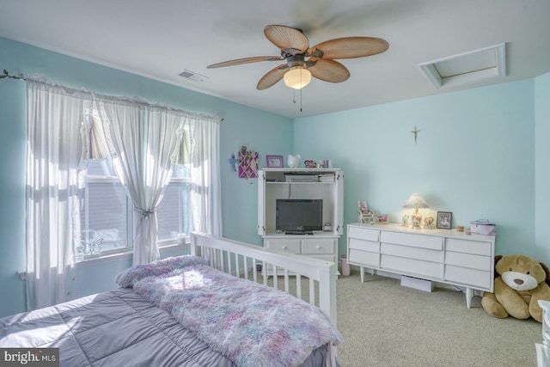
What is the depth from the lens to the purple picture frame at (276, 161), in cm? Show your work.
Opposite edges: (265, 161), (283, 161)
True span parallel to the image plane: about 27.2 cm
Span in pixels = 283 - 265 = 18 px
Focal length: about 270 px
Distance from the camera = focal length * true span / span in pixels = 270 * 27.2 / 18 = 408.0 cm
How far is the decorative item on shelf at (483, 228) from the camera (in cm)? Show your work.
Opposite edges: (470, 226), (495, 226)
True span parallel to the image plane: about 27.0 cm
Span in pixels = 495 - 470 = 25 px
Distance from the camera = focal length * true span / span in pixels = 270 * 27.0 / 25 = 291.6 cm
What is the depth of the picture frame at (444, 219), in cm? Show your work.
Opposite edges: (444, 211), (444, 229)
True span parallel to the image plane: about 21.7 cm
Span in pixels = 229 - 211 = 18 px
Distance from the camera = focal length * true span / span in pixels = 270 * 21.7 / 18 = 325.5 cm
